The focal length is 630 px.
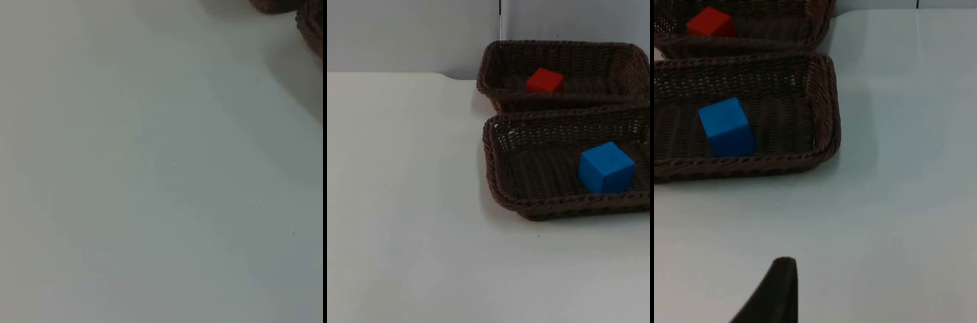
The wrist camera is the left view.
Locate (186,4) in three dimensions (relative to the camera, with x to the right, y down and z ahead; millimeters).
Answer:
(28, -169, 697)

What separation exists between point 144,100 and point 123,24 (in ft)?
0.401

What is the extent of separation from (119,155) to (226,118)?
10.3 cm

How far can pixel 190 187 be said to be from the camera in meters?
0.519

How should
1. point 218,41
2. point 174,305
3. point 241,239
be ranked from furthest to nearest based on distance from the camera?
point 218,41, point 241,239, point 174,305

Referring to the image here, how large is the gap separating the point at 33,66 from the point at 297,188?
11.48 inches

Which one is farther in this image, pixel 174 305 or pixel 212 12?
pixel 212 12

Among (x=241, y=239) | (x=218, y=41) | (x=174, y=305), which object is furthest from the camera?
(x=218, y=41)

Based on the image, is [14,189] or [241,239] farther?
[14,189]

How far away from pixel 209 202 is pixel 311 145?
0.109 metres

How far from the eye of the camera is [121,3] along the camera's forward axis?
2.316ft

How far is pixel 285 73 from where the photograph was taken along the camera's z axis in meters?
0.610

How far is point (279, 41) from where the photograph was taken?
64.5cm

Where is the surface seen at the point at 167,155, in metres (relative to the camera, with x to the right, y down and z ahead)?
(0.005, -0.005, 0.545)

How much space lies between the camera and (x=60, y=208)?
513 mm

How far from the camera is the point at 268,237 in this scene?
0.478m

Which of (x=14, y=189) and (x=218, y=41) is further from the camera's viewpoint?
(x=218, y=41)

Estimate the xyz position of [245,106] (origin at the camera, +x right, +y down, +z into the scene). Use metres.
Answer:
(0.077, -0.051, 0.581)

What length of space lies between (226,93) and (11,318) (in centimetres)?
28.0

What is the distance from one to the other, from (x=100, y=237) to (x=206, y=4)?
320 millimetres

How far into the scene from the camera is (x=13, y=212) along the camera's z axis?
0.514 meters

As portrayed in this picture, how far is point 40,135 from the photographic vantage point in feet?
1.881

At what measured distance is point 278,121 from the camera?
0.565 metres
